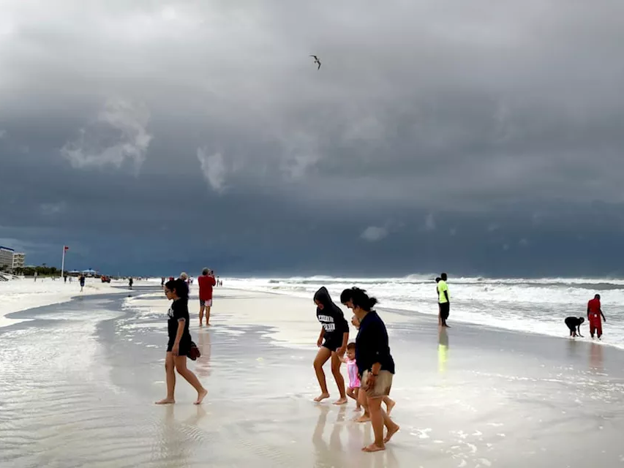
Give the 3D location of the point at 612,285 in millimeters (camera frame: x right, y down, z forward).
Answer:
(36119, 6243, 59533)

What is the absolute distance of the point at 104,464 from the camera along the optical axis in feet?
16.3

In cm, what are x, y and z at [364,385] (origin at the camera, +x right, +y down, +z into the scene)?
(56, 159, 534)

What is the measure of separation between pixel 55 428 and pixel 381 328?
3.96m

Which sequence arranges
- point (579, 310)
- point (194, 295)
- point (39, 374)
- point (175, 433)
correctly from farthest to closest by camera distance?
point (194, 295)
point (579, 310)
point (39, 374)
point (175, 433)

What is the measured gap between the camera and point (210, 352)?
488 inches

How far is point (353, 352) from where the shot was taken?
685 cm

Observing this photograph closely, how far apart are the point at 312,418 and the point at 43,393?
4210 millimetres

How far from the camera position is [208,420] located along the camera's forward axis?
6.55m

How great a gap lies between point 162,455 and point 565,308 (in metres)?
29.1

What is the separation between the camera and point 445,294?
1877 cm

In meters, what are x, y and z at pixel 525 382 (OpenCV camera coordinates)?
(3.87, 2.69, 9.07)

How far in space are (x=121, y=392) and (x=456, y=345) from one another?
9.08 metres

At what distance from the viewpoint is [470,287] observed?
6025 cm

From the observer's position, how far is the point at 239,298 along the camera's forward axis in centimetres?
4165

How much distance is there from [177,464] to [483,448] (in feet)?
10.5

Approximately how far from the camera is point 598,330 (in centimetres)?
1611

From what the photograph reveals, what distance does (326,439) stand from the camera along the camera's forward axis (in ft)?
19.0

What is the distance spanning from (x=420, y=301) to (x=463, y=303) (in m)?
3.55

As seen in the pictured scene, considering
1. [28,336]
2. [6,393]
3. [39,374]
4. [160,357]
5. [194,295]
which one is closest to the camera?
[6,393]

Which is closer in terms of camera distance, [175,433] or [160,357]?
[175,433]

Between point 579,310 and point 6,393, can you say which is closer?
point 6,393

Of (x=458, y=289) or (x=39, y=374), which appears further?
(x=458, y=289)
